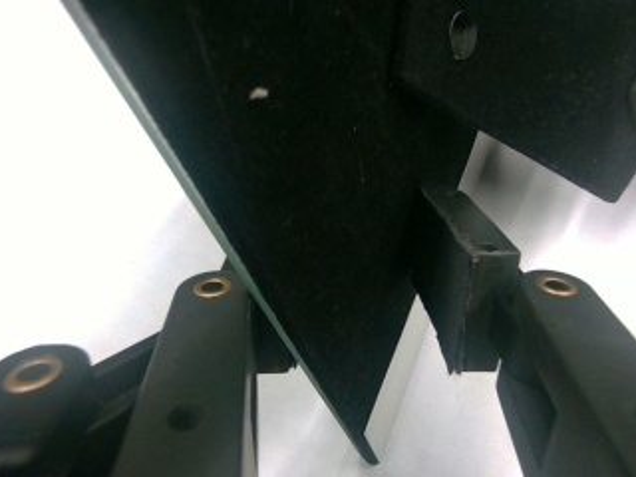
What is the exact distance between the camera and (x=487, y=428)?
12.4 centimetres

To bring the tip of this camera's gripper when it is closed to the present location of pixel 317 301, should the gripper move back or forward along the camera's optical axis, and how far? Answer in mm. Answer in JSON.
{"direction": "back", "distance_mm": 28}

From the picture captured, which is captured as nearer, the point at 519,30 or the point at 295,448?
the point at 519,30

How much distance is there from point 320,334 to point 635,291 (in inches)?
5.14

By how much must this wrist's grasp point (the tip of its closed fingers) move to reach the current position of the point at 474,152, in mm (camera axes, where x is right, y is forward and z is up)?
(61, 81, 34)

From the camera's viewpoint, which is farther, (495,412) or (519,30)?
(495,412)

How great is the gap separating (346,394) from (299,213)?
0.049 meters

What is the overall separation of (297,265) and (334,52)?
0.113 feet

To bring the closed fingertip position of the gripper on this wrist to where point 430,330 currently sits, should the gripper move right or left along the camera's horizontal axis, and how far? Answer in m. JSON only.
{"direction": "right", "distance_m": 0.028}

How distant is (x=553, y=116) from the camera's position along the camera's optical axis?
0.386 feet

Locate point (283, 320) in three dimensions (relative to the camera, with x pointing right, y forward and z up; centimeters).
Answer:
(-0.6, 7.5, -1.4)

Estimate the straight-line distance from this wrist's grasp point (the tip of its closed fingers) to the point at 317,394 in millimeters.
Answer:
57

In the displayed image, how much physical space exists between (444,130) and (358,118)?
0.033m

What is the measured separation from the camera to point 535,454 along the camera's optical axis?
2.62 inches

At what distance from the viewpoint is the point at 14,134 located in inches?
7.71

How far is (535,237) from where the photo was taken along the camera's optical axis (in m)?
0.162

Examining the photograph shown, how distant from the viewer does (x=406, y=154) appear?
9.0 centimetres

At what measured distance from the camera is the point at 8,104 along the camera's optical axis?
207mm

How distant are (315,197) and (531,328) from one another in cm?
4.1

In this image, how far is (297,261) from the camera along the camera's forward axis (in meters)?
0.073

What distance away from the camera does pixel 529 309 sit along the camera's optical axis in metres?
0.069

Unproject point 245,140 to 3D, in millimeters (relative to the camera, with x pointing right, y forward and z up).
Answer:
(-10, 59, 13)

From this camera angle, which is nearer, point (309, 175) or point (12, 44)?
point (309, 175)

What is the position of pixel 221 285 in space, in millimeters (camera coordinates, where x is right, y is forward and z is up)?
(-17, 78, -8)

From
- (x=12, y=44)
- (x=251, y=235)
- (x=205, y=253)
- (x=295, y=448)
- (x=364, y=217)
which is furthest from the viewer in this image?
(x=12, y=44)

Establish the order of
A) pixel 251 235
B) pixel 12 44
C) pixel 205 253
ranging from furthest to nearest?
pixel 12 44 → pixel 205 253 → pixel 251 235

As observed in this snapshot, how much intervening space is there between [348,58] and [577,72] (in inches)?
3.35
